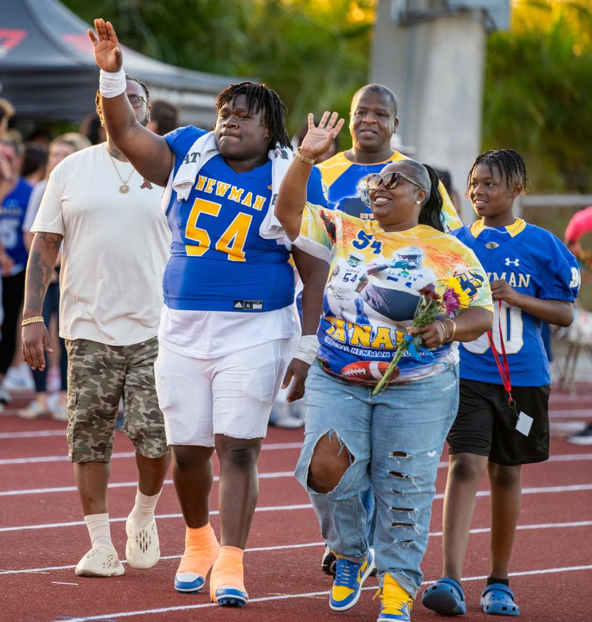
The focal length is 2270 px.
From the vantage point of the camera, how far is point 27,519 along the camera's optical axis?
13.0m

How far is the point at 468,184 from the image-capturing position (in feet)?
34.8

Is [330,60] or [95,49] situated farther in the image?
[330,60]

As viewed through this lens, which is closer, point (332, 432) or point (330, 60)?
point (332, 432)

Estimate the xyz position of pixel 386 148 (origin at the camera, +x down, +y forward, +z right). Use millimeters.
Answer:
(-822, 11477, 456)

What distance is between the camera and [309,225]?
9219 mm

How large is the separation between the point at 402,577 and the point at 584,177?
43.0 m

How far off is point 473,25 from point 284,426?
12.2 m

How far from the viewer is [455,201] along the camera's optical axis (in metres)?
16.1

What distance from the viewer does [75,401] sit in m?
10.6

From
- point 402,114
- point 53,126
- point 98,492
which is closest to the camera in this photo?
point 98,492

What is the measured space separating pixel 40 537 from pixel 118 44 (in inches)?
146

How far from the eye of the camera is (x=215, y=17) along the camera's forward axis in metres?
44.5

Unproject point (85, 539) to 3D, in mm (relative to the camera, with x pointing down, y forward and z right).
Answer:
(1220, 12156, -1126)

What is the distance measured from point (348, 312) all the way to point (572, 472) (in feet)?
31.3

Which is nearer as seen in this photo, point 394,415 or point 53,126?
point 394,415

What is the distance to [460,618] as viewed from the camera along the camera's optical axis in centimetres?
967

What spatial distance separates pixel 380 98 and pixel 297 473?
111 inches

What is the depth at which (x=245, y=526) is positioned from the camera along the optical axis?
9492 mm

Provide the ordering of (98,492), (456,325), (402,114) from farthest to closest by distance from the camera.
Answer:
(402,114) → (98,492) → (456,325)

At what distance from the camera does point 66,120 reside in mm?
28172

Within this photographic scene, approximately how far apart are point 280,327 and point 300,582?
151 centimetres

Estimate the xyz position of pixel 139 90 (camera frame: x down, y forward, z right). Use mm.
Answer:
(-1058, 10891, -749)
